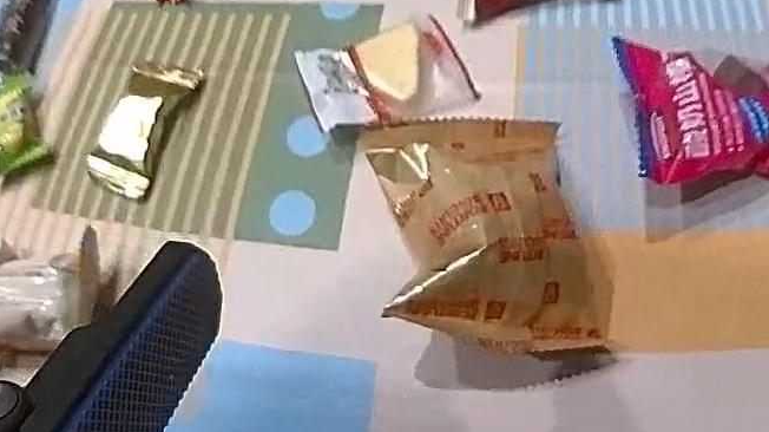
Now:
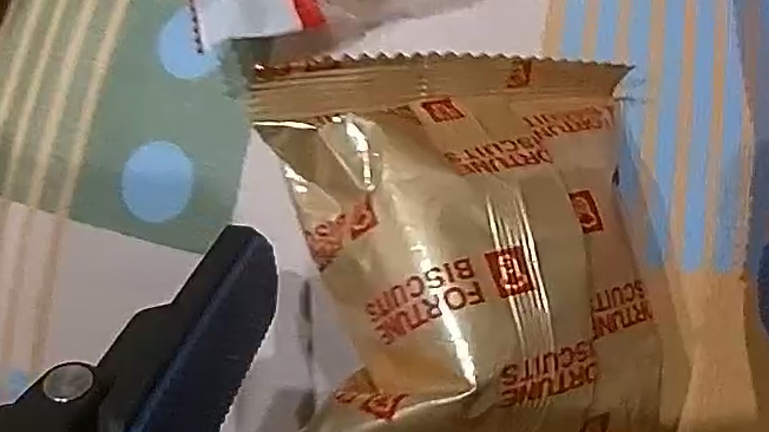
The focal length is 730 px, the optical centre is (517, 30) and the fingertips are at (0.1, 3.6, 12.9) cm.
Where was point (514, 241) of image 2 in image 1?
[500, 190]
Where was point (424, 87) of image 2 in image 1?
[450, 135]
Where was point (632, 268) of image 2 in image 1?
[565, 213]
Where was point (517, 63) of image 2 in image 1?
[498, 122]
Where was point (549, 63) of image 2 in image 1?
[515, 122]
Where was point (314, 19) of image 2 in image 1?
[384, 115]
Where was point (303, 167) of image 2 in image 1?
[390, 173]
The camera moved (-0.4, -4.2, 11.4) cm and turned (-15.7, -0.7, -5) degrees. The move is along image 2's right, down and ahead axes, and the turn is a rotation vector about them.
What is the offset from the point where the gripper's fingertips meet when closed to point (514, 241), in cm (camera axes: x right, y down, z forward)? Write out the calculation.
Same point in image 1: (500, 190)
Lens distortion: small
With the camera's turn undone = (500, 190) rotated by (15.7, 0.7, 5) degrees = (504, -14)
Shift in y = -14 − 241 = -255 px
Pixels from centre = -14 − 30 = -44 px
Depth = (focal length × move down − pixels from centre × move ahead) / shift = (730 × (-4.2) − (-44) × 11.4) / (-255) = (-3066 − (-501.6)) / (-255) = -2564.4 / (-255) = 10.1 cm
Right of the camera = (x − centre x) × depth / focal length = (514 − 517) × 10.1 / 730 = 0.0 cm
Down from the camera = (y − centre y) × depth / focal length = (241 − 30) × 10.1 / 730 = 2.9 cm
Offset = (right, down, depth) − fingertips = (0.0, 2.9, 10.1) − (0.1, 3.6, 12.9) = (-0.1, -0.7, -2.8) cm
Between the fingers? maybe
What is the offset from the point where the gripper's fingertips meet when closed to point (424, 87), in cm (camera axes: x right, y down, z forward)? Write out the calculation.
Same point in image 1: (450, 135)
Lens distortion: small
With the camera's turn undone = (450, 135) rotated by (15.7, 0.7, 5) degrees = (459, -72)
Shift in y = -72 − 87 = -159 px
Pixels from centre = -72 − 30 = -102 px
Depth = (focal length × move down − pixels from centre × move ahead) / shift = (730 × (-4.2) − (-102) × 11.4) / (-159) = (-3066 − (-1162.8)) / (-159) = -1903.2 / (-159) = 12.0 cm
Right of the camera = (x − centre x) × depth / focal length = (424 − 517) × 12.0 / 730 = -1.5 cm
Down from the camera = (y − centre y) × depth / focal length = (87 − 30) × 12.0 / 730 = 0.9 cm
Offset = (right, down, depth) − fingertips = (-1.5, 0.9, 12.0) − (0.1, 3.6, 12.9) = (-1.6, -2.7, -0.9) cm
Between the fingers? no
